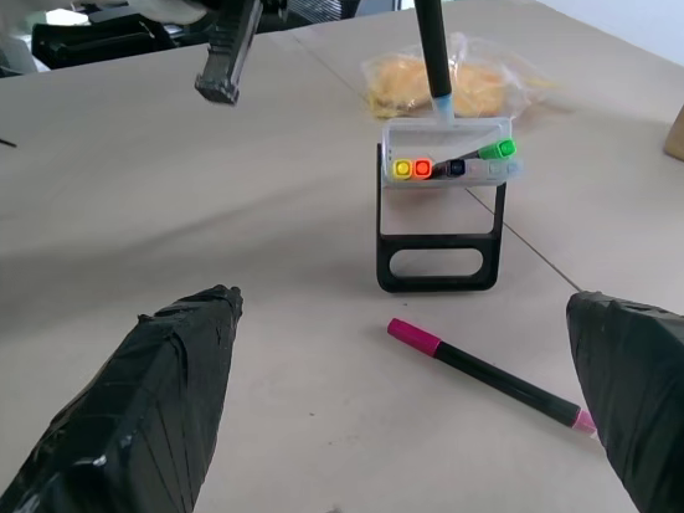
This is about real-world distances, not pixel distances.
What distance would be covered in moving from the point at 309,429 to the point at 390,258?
118 millimetres

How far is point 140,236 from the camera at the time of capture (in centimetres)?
35.5

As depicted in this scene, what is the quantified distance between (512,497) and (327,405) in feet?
0.327

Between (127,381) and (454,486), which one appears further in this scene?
(454,486)

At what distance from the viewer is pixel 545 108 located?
49.7cm

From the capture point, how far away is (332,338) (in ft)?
0.950

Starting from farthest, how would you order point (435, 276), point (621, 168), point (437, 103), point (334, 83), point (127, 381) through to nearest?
point (334, 83), point (621, 168), point (435, 276), point (437, 103), point (127, 381)

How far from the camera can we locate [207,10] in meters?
0.203

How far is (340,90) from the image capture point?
1.715 feet

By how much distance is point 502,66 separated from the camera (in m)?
0.444

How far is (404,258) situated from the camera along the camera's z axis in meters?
0.335

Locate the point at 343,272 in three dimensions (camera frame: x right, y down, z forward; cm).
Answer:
(0.1, 1.1, 32.9)

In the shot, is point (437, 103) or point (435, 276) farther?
point (435, 276)

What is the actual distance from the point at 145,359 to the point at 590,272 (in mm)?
325

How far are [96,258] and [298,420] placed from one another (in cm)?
19.2

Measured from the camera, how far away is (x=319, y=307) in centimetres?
30.7

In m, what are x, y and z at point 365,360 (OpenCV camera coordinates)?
(0.014, 0.060, 0.278)

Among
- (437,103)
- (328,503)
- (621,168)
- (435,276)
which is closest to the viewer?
(328,503)

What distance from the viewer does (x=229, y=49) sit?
0.624ft

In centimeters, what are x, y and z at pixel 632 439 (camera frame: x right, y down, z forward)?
(4.6, 2.9, 7.5)

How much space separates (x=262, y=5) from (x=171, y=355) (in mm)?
172

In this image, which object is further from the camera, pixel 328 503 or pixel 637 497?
pixel 328 503

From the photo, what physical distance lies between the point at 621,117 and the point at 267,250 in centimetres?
38.7
